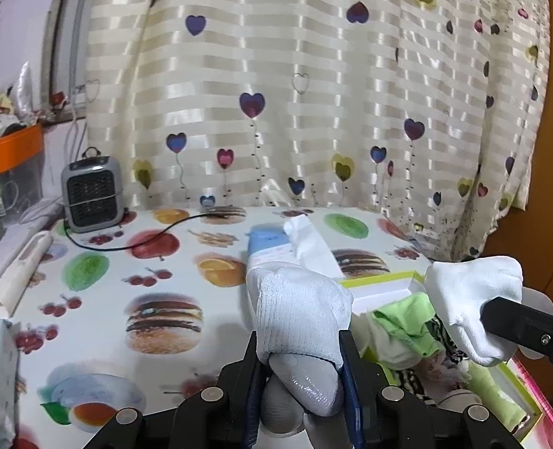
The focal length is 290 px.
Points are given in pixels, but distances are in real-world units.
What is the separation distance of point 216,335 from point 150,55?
1.891ft

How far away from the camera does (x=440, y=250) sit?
928 millimetres

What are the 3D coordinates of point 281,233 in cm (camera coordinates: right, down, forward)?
(0.6, 1.1, 37.2)

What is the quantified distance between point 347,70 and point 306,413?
28.30 inches

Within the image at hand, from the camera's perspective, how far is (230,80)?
1.965 ft

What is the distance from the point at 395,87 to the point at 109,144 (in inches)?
27.32

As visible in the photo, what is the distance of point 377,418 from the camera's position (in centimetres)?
6.2

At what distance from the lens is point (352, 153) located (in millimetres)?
725

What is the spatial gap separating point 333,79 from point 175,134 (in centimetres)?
38.8

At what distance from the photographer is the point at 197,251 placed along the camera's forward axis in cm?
44.0

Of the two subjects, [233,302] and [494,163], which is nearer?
[233,302]

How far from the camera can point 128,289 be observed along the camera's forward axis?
1.121ft

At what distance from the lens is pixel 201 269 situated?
400 mm

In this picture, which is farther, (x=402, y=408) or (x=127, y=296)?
(x=127, y=296)

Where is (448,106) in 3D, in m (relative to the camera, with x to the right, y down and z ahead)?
(0.503, -0.378, 0.701)

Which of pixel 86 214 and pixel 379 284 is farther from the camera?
pixel 86 214

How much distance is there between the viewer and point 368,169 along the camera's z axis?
0.73m

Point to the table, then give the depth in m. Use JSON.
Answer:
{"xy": [81, 321], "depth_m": 0.278}

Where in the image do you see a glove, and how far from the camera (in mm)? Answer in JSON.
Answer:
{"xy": [300, 317], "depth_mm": 95}
